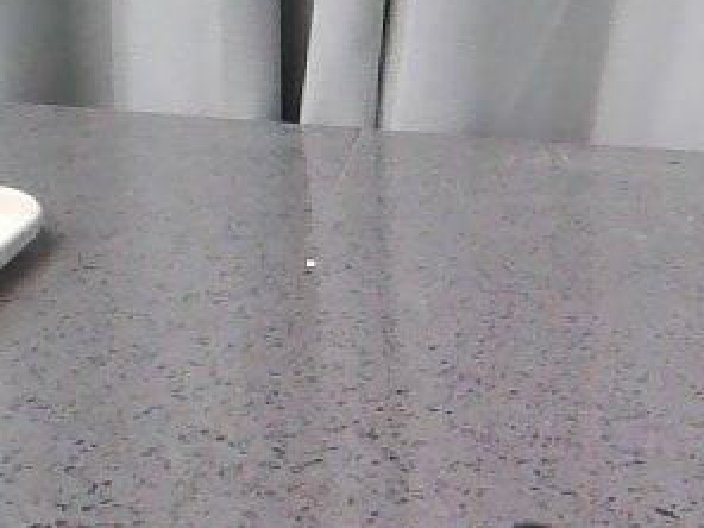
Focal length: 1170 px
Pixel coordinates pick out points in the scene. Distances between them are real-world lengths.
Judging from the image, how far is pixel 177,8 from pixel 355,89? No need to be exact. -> 10 cm
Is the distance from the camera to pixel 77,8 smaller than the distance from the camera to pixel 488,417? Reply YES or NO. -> NO
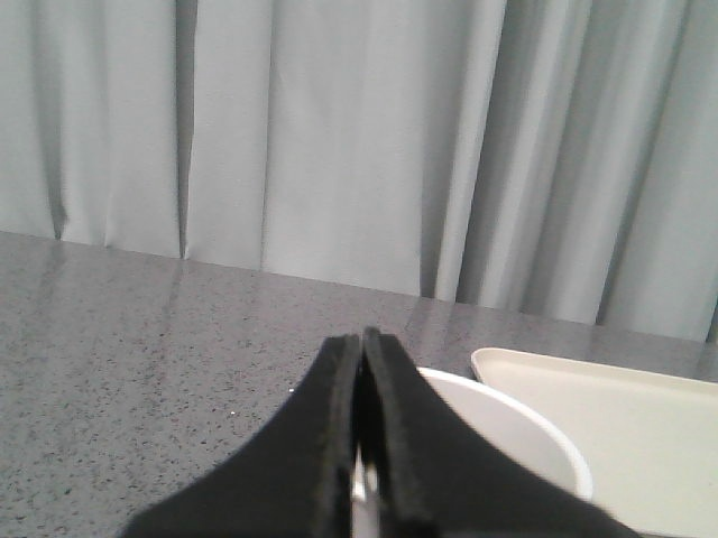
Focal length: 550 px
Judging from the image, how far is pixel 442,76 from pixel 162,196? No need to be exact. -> 34 cm
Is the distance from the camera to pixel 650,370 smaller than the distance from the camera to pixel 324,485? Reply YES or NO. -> NO
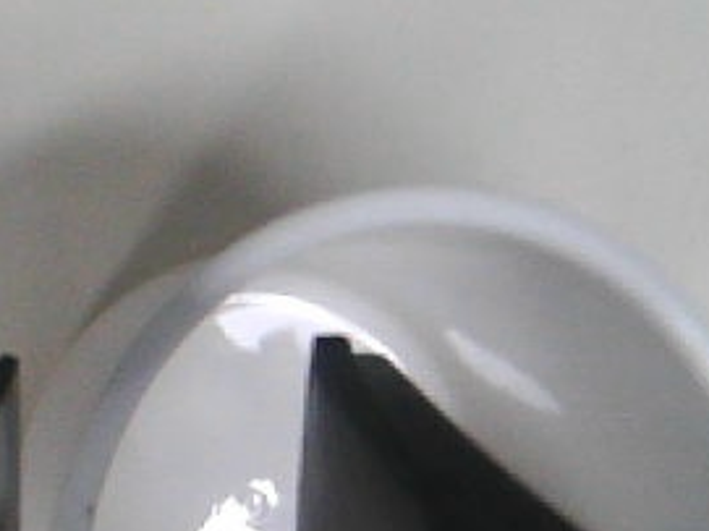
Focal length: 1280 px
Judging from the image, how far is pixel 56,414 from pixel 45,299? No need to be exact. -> 2 cm
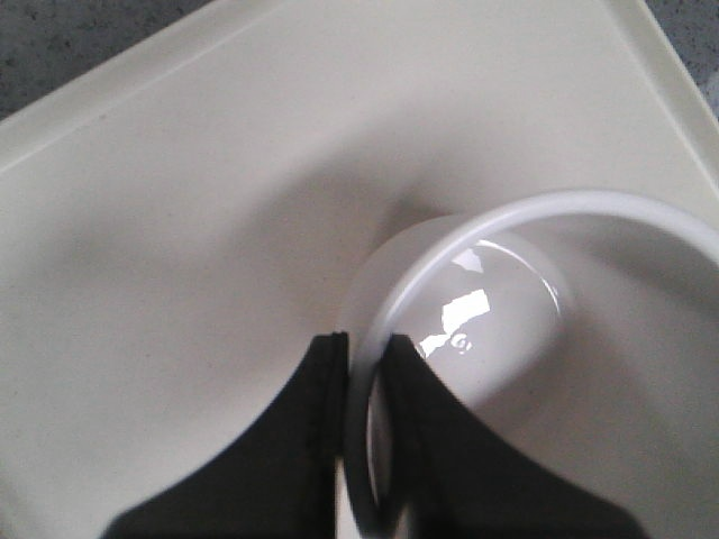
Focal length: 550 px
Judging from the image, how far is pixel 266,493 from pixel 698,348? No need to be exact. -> 12 cm
